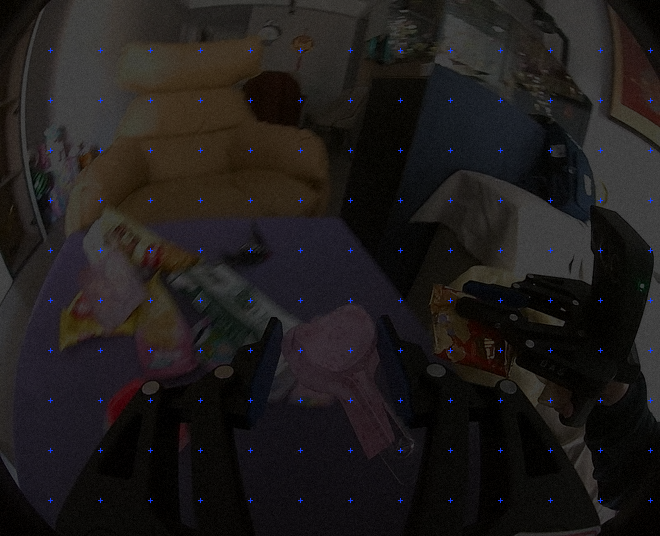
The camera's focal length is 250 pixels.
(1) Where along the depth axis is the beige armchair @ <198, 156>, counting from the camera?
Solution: The beige armchair @ <198, 156> sits about 0.769 meters away.
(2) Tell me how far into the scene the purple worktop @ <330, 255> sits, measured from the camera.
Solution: I'd estimate 0.399 meters.
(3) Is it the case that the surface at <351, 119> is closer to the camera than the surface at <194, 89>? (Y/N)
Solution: N
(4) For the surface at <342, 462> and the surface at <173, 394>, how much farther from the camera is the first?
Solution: Roughly 0.101 meters farther from the camera.
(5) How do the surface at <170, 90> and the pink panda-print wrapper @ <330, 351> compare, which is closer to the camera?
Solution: The pink panda-print wrapper @ <330, 351> is closer.
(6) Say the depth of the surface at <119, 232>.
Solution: Around 0.227 meters.
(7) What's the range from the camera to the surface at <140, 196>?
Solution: That's 0.510 meters.
